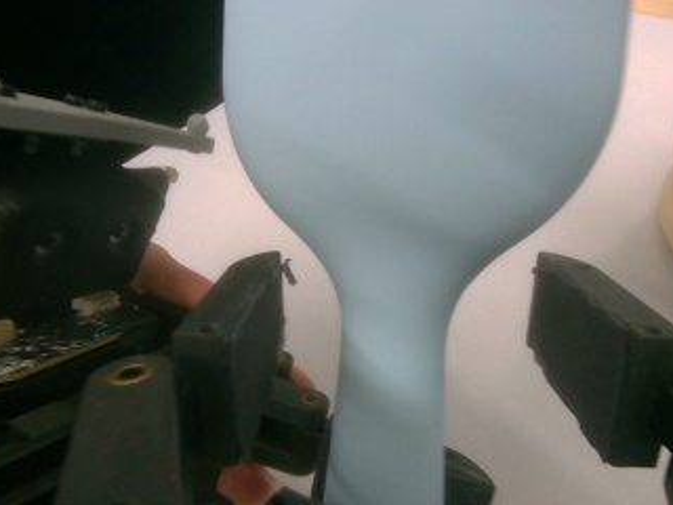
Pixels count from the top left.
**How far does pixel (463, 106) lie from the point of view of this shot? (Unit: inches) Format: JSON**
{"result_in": 2.6}

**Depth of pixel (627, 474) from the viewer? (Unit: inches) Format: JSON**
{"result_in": 6.2}

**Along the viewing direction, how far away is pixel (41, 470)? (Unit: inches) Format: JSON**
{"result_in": 3.3}

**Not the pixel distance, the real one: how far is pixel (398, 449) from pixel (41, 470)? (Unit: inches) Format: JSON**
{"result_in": 2.5}

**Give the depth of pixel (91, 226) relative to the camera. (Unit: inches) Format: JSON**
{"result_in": 4.1}

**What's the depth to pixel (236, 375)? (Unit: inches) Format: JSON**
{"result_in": 2.7}

